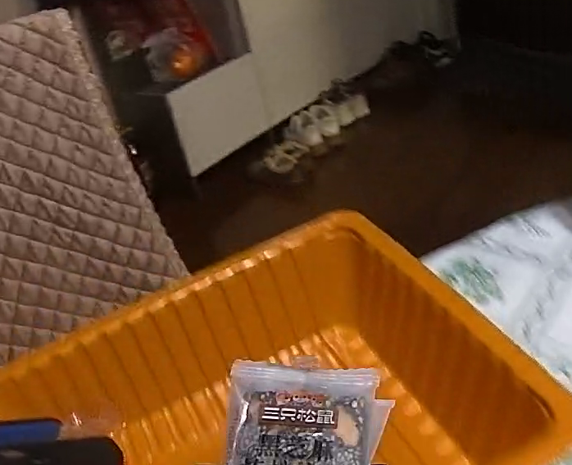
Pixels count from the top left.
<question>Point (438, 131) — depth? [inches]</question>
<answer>I'd say 89 in.</answer>
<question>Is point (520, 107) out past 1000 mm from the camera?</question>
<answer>yes</answer>
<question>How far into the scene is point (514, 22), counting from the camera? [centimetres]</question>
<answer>Around 273 cm.</answer>
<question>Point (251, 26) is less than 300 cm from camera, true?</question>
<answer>yes</answer>
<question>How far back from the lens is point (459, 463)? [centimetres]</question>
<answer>Point (459, 463) sits about 29 cm away.</answer>
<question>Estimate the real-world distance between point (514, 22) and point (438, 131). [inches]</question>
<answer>roughly 38 in</answer>
